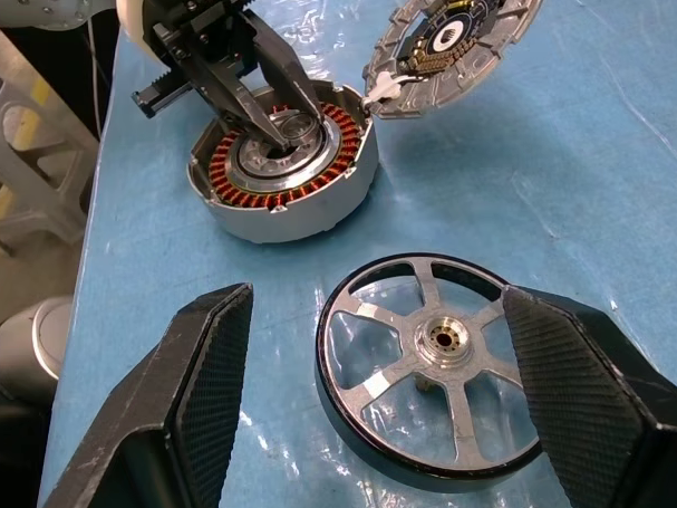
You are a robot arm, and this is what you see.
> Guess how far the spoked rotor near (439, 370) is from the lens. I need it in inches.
5.5 inches
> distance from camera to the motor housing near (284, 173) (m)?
0.206 meters
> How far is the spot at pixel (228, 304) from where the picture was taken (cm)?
8.8 centimeters
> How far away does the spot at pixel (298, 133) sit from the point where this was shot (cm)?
21.9 centimeters
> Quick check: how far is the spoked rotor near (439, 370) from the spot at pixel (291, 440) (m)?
0.072 meters
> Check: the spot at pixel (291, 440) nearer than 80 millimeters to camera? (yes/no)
No
